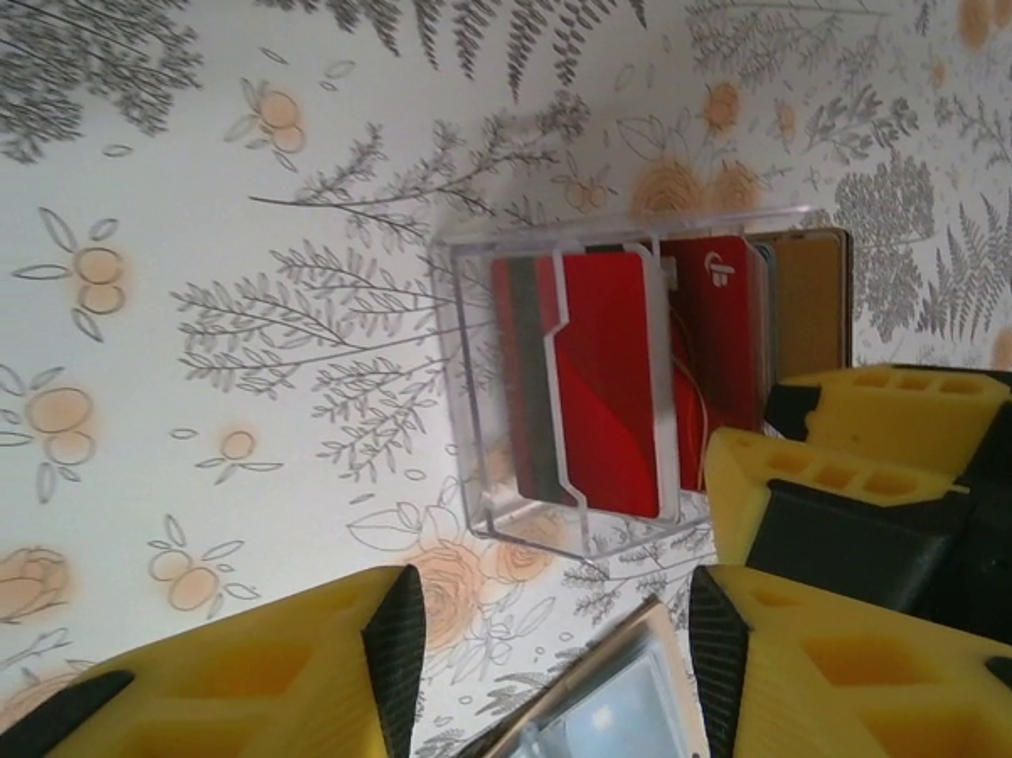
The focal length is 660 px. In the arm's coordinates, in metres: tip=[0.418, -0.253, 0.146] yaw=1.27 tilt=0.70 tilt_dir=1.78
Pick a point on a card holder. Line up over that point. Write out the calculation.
Card holder: at (615, 713)
Where the gripper would land: (303, 428)
Gap right in the picture ~ 0.122 m
Gap up in the picture ~ -0.146 m
Picture right, in the arm's axes = (cos(yaw), sin(yaw)) = (cos(1.27), sin(1.27)) = (0.296, 0.955)
Picture up, in the arm's axes = (-sin(yaw), cos(yaw)) = (-0.955, 0.296)
Move = gap right * picture right + gap up * picture up = 0.122 * (0.296, 0.955) + (-0.146) * (-0.955, 0.296) = (0.176, 0.073) m
Target = tip + move = (0.418, -0.253) + (0.176, 0.073) = (0.594, -0.180) m
Length of the move = sqrt(0.176**2 + 0.073**2) = 0.191 m
Lined up before moving (within 0.02 m)? 0.191 >= 0.02, so no
